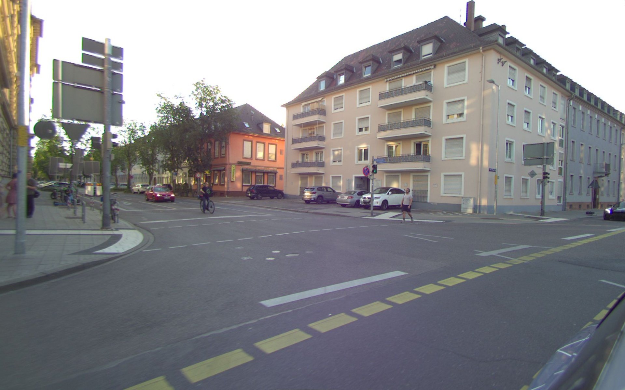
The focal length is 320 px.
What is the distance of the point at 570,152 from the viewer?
105 feet

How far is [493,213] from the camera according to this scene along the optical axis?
71.5 feet

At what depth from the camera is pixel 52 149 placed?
4652 cm

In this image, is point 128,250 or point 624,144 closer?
point 128,250

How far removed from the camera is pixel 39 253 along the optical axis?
6.83 m

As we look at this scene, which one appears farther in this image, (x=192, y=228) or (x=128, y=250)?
(x=192, y=228)

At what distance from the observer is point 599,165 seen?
1495 inches

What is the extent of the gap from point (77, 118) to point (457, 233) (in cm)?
1376

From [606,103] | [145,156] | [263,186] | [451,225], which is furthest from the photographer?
[145,156]

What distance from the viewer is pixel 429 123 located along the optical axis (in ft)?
82.1

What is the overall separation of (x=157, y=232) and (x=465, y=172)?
67.9 feet

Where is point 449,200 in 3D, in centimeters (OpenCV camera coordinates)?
(1057, 65, 2426)

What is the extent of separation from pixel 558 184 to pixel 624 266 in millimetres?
29130

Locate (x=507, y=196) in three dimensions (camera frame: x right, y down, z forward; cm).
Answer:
(1462, 33, 2369)

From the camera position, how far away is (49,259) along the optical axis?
249 inches

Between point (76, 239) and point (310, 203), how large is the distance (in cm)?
2232

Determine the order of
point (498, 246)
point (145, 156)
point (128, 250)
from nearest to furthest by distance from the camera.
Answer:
point (128, 250) → point (498, 246) → point (145, 156)

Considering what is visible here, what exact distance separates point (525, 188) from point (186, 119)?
113 ft

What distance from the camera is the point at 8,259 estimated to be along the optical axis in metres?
6.14

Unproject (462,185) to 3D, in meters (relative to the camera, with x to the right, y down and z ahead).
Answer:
(11.24, -0.44, 23.59)

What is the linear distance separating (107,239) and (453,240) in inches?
409

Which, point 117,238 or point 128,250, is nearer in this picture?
point 128,250

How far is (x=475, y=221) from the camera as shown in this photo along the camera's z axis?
1806cm
